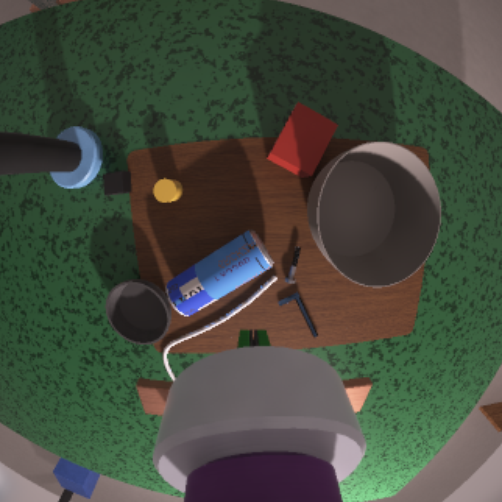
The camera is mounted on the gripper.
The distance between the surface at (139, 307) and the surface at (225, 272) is 6 in.
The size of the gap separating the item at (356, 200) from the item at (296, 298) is 3 in.
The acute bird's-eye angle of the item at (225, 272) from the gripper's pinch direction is 34 deg.
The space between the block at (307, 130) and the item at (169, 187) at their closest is 5 in.
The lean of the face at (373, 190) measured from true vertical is 90 deg.
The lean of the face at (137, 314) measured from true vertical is 90 deg.
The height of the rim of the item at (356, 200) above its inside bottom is 3 in.
